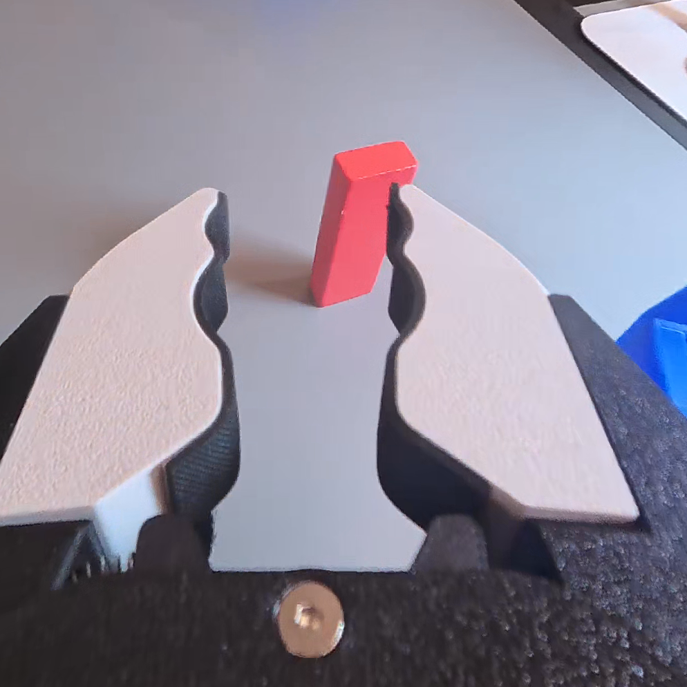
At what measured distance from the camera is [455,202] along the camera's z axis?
31.8cm

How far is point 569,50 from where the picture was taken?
16.15 inches

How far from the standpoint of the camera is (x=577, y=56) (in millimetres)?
409

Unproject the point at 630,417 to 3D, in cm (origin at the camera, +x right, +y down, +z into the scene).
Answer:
(3.7, 0.8, 7.8)

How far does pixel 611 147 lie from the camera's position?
36.2 centimetres

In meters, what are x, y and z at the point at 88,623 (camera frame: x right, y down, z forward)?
(-0.023, 0.023, 0.054)

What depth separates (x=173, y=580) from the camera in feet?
0.19

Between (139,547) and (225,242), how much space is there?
0.08 meters

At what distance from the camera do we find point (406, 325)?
0.342 ft

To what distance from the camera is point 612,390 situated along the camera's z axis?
3.20 inches

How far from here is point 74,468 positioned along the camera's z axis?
0.226ft

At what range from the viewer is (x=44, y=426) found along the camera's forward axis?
0.239 feet

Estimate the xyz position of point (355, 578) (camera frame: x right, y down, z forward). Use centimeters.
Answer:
(0.1, 2.1, 5.8)
